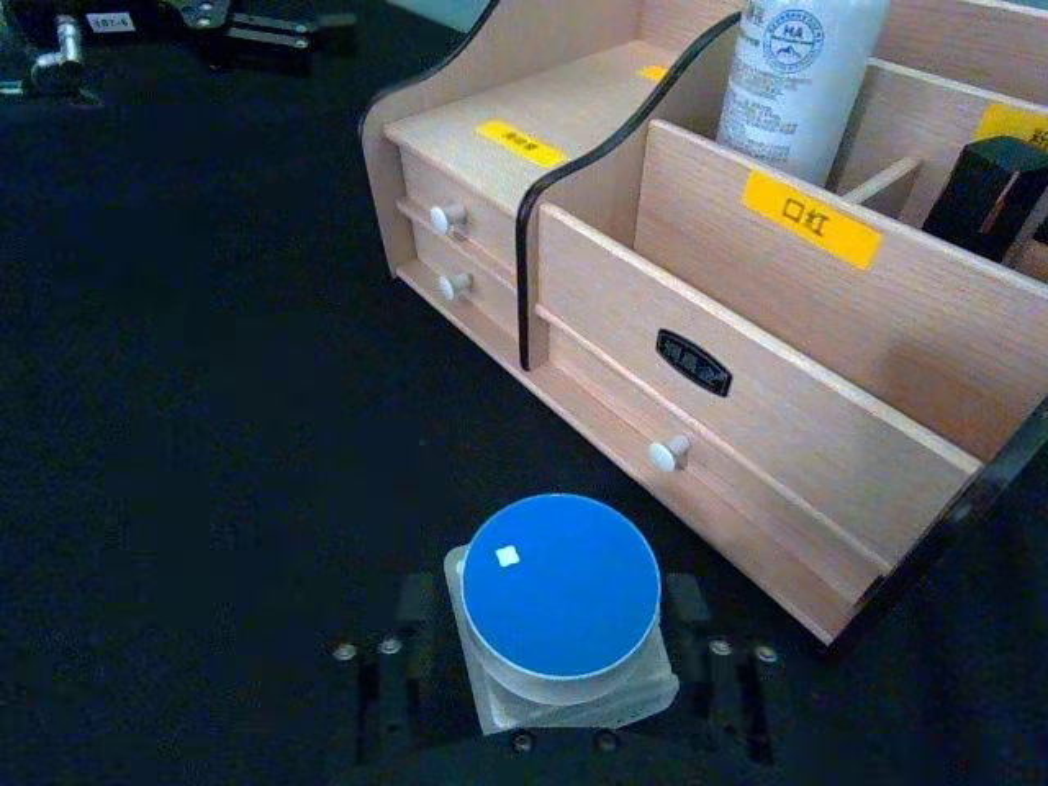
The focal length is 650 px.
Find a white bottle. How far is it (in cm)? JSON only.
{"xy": [803, 49], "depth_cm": 20.4}
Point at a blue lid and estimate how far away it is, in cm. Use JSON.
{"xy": [562, 585], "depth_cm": 17.7}
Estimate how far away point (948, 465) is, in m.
0.153
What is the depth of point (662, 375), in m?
0.224
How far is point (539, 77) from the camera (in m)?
0.334
